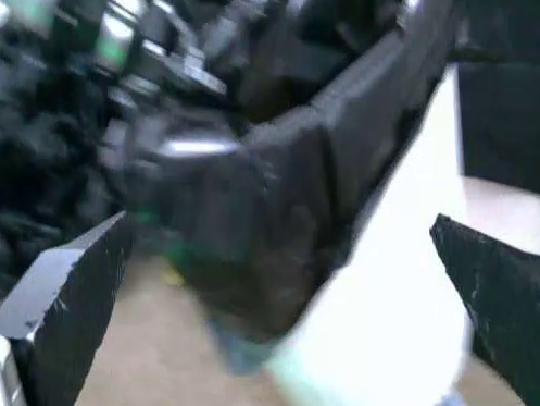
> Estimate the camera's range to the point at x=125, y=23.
11.9 in
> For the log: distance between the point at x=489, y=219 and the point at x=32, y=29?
21.7 in
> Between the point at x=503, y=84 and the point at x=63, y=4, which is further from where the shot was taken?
The point at x=503, y=84
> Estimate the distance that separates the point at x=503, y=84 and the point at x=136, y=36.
16.2 in
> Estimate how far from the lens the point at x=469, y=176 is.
19.5 in
